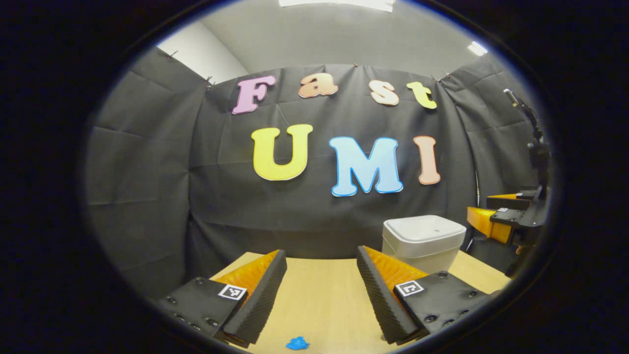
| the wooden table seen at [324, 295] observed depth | 43.1 cm |
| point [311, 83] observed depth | 88.3 cm |
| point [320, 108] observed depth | 86.5 cm |
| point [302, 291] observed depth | 46.1 cm |
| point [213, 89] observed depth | 95.1 cm |
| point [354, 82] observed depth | 86.0 cm |
